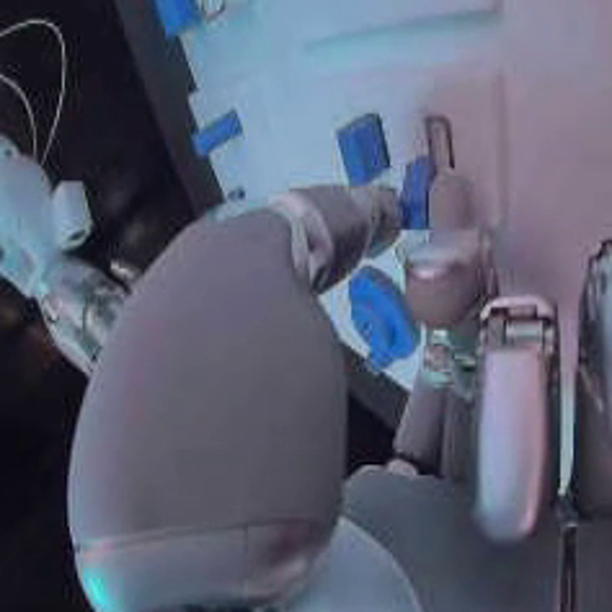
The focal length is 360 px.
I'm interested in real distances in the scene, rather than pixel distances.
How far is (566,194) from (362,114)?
9.2 cm

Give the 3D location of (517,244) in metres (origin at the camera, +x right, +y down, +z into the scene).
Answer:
(0.086, -0.020, 0.125)

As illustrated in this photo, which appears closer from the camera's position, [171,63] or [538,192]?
[538,192]

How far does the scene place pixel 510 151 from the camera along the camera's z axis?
0.351ft

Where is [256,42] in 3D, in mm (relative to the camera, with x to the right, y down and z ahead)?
(-36, -132, 200)

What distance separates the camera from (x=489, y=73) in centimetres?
9.7

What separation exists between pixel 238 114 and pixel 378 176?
5.93 inches

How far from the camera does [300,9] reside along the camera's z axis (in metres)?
0.15

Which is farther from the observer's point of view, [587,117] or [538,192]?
[538,192]

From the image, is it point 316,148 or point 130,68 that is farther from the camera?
point 130,68

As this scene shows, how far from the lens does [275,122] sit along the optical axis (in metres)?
0.23

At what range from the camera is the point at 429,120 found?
0.12 metres

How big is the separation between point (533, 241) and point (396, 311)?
0.10 m

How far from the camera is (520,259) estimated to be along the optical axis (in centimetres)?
12.7

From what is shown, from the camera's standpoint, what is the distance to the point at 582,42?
0.07m

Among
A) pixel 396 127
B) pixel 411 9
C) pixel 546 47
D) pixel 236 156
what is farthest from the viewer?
pixel 236 156

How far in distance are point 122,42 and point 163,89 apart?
0.577 feet

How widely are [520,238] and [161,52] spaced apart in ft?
1.44

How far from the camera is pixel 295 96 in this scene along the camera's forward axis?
0.19m

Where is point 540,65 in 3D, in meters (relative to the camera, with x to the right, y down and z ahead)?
(0.071, -0.060, 0.082)

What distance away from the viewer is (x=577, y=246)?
103 mm

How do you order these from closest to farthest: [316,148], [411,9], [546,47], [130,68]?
[546,47], [411,9], [316,148], [130,68]

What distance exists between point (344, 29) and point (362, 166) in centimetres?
5.0
